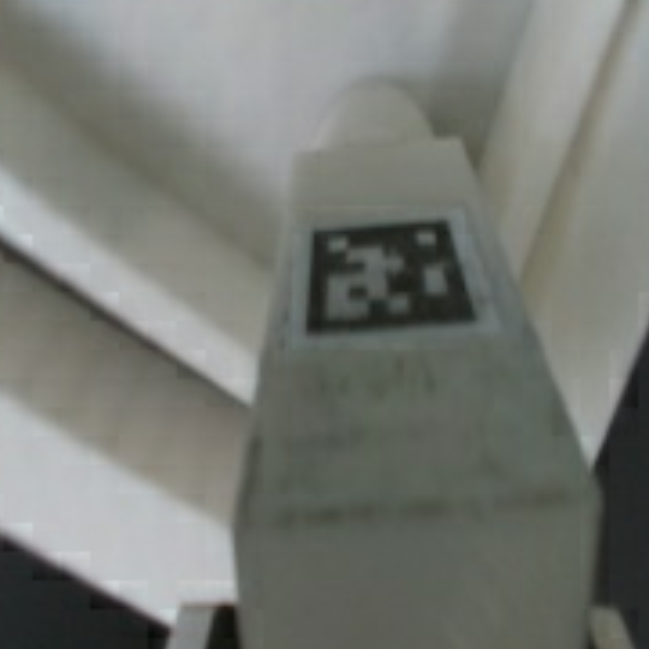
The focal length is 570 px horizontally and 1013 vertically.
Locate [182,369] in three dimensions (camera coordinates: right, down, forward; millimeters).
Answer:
(-36, 6, 146)

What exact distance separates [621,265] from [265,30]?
0.077 metres

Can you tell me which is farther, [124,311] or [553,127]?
[124,311]

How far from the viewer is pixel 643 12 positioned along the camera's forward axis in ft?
0.309

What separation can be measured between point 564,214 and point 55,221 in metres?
0.105

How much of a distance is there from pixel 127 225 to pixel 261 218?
30mm

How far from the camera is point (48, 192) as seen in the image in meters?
0.128

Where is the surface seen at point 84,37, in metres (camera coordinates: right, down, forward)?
(-0.052, -0.035, 0.129)

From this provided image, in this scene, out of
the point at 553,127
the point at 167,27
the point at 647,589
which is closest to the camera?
the point at 553,127

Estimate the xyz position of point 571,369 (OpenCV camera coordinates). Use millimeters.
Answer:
(49, 5, 110)

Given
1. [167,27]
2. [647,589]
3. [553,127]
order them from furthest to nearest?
[647,589], [167,27], [553,127]

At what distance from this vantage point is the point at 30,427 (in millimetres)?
133

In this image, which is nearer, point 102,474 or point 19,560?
point 102,474

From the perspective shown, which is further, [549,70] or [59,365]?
[59,365]

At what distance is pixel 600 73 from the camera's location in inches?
3.85

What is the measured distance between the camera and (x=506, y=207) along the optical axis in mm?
113

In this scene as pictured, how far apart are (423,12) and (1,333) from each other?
0.340 ft

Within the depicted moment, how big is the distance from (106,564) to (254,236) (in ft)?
0.189

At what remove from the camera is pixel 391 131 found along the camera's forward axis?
0.402ft

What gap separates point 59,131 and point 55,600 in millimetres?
86

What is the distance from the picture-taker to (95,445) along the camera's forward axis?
13.3cm

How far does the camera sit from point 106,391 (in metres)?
0.138

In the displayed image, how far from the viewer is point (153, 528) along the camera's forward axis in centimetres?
13.6
